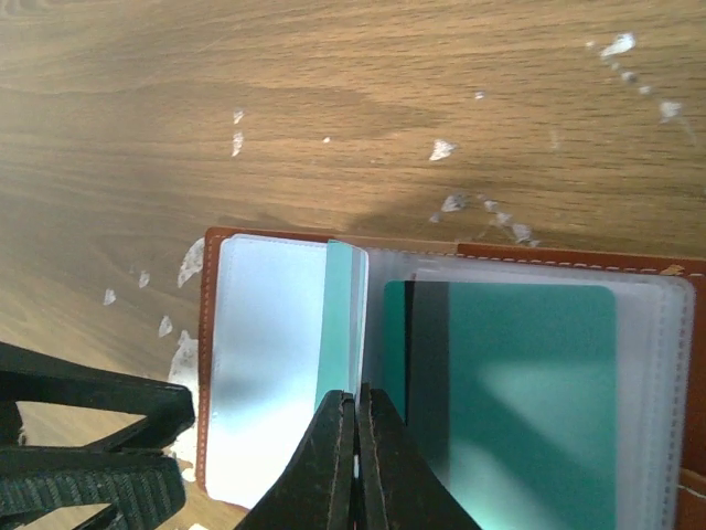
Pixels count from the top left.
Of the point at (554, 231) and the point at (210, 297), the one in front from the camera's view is the point at (554, 231).
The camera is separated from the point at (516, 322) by 0.090m.
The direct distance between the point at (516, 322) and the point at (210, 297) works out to 0.125m.
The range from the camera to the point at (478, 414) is 0.093m.
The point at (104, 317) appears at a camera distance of 0.223m.
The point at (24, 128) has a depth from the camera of 0.284m.
